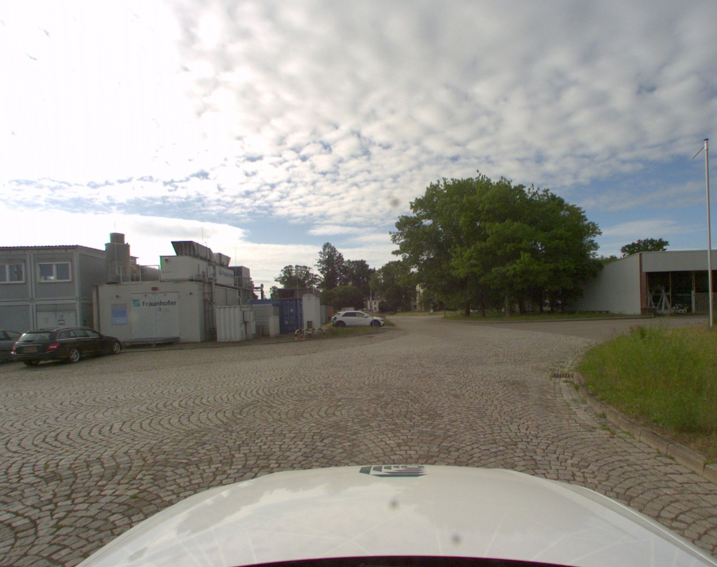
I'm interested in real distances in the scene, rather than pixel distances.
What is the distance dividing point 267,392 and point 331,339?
16219 mm

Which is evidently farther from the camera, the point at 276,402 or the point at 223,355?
the point at 223,355

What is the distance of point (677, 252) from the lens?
33.4 meters

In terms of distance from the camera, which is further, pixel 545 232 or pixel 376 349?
pixel 545 232

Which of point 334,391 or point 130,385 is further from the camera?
point 130,385

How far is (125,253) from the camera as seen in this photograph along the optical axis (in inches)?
963

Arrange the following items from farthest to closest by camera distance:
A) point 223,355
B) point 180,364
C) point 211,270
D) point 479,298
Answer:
point 479,298 → point 211,270 → point 223,355 → point 180,364

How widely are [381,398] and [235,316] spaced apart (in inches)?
713

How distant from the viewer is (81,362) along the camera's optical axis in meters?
17.1

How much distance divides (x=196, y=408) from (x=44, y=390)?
199 inches

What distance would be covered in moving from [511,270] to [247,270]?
22.6 meters

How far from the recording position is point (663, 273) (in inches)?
1592

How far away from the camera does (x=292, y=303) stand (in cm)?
2961

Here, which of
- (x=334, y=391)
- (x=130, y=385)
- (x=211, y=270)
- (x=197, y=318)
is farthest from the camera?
(x=211, y=270)

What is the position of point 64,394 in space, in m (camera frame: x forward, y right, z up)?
(8.49, -5.99, -2.29)

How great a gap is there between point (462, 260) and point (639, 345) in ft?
103

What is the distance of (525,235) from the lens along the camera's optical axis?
34806mm

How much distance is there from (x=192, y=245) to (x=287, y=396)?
20.8 meters

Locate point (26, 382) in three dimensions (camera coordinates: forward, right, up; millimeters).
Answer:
(11680, -9237, -2784)

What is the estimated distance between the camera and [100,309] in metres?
23.6

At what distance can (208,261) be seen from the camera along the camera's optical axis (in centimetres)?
2787

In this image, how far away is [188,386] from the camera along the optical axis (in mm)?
8793

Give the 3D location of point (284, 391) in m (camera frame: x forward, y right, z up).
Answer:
(8.03, -1.46, -2.17)
